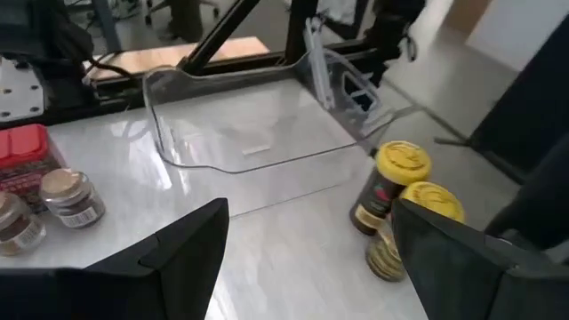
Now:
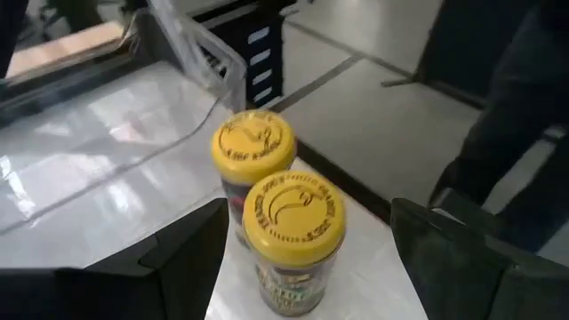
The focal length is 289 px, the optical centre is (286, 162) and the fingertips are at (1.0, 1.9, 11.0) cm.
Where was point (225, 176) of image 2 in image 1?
[388, 176]
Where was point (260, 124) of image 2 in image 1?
[411, 151]
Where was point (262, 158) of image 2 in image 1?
[414, 171]
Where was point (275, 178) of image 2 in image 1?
[424, 183]
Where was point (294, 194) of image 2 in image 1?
[436, 195]
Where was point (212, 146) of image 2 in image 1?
[379, 156]
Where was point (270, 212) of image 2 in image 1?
[425, 201]
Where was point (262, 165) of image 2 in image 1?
[415, 175]
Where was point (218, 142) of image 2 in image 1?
[385, 154]
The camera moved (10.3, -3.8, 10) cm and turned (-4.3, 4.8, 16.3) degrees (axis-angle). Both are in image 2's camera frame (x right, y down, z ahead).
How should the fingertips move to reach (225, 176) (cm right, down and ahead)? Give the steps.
In image 1: (388, 176)
Lens distortion: small
Corrected for the turn = (388, 176) rotated by (4.3, -4.8, -16.3) degrees = (359, 129)
Disparity in x = 359 - 225 = 134 px
Pixels from centre = 359 - 286 = 73 px
Depth = (focal length * move right - pixels from centre * move ahead) / disparity = (289 * 10.3 - 73 * 10) / 134 = (2976.7 - 730) / 134 = 2246.7 / 134 = 16.8 cm
Right of the camera = (x - centre x) * depth / focal length = (225 - 286) * 16.8 / 289 = -3.5 cm
Down from the camera = (y - centre y) * depth / focal length = (176 - 162) * 16.8 / 289 = 0.8 cm
Offset = (right, down, depth) - fingertips = (-3.5, 0.8, 16.8) - (1.0, 1.9, 11.0) = (-4.5, -1.1, 5.8) cm
Is that point where the fingertips would close? no
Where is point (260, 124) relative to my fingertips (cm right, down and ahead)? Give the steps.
In image 1: (411, 151)
Lens distortion: small
Corrected for the turn = (411, 151) rotated by (4.3, -4.8, -16.3) degrees = (374, 99)
Disparity in x = 374 - 260 = 114 px
Pixels from centre = 374 - 286 = 88 px
Depth = (focal length * move right - pixels from centre * move ahead) / disparity = (289 * 10.3 - 88 * 10) / 114 = (2976.7 - 880) / 114 = 2096.7 / 114 = 18.4 cm
Right of the camera = (x - centre x) * depth / focal length = (260 - 286) * 18.4 / 289 = -1.7 cm
Down from the camera = (y - centre y) * depth / focal length = (124 - 162) * 18.4 / 289 = -2.4 cm
Offset = (right, down, depth) - fingertips = (-1.7, -2.4, 18.4) - (1.0, 1.9, 11.0) = (-2.7, -4.3, 7.4) cm
Is that point where the fingertips would close? no
